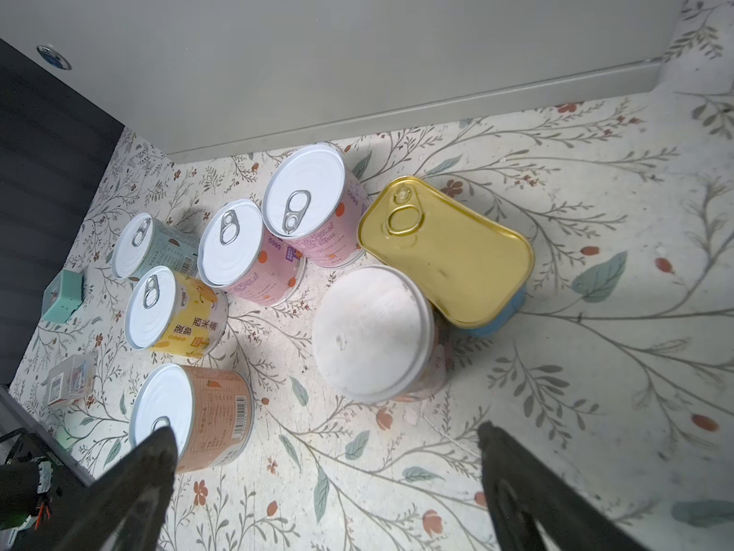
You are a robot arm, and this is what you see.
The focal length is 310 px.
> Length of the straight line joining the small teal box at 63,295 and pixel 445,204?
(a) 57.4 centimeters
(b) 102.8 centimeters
(a) 57.4 centimeters
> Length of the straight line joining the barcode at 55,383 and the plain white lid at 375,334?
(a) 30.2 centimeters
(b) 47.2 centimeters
(b) 47.2 centimeters
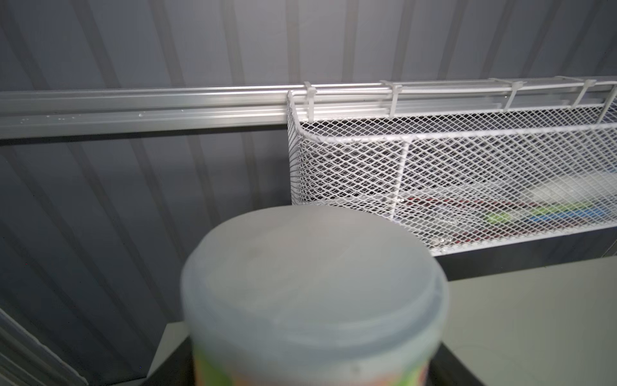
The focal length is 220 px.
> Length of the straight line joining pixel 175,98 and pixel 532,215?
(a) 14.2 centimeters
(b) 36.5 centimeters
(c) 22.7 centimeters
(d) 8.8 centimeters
(b) 36.5 centimeters
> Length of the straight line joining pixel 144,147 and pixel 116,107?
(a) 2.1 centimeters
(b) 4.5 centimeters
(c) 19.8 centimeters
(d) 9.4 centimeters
(b) 4.5 centimeters
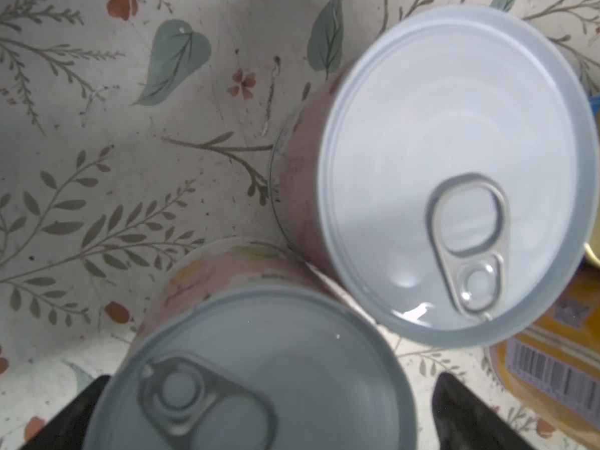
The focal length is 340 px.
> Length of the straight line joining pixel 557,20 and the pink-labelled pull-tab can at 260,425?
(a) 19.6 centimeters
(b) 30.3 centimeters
(a) 19.6 centimeters
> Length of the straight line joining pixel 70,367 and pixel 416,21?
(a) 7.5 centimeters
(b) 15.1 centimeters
(b) 15.1 centimeters
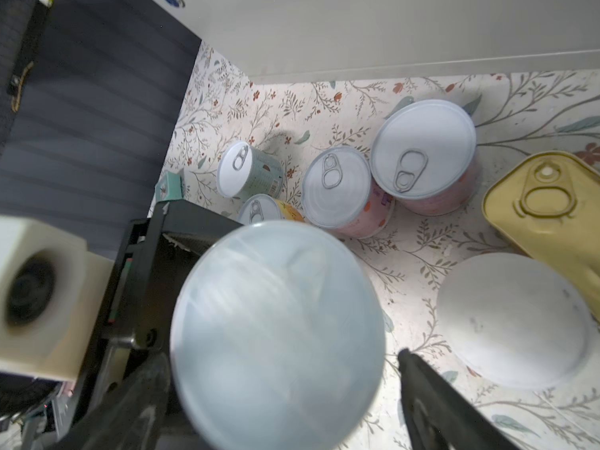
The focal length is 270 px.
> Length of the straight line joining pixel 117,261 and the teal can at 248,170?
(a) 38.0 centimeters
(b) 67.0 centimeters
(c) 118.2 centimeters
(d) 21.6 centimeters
(d) 21.6 centimeters
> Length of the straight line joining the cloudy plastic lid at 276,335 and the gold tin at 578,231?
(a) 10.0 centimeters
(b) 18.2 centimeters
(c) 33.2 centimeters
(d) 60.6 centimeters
(b) 18.2 centimeters
